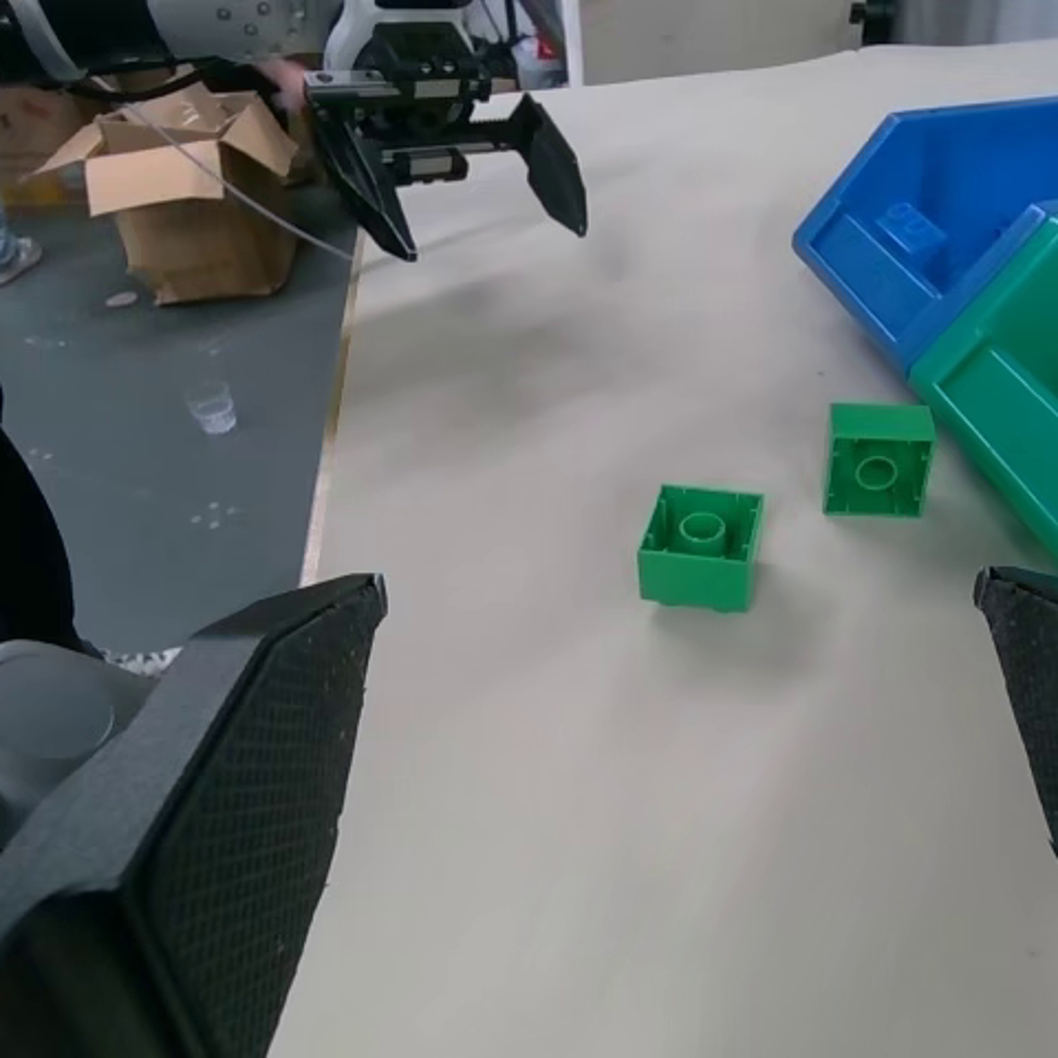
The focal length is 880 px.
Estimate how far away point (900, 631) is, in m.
0.255
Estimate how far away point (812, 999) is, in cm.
18.1
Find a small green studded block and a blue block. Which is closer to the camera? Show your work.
Small green studded block: pixel (880, 441), depth ~ 27.7 cm
Blue block: pixel (944, 197), depth ~ 38.4 cm
Compare the depths: 27.7 < 38.4
Answer: small green studded block
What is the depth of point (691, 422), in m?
0.345
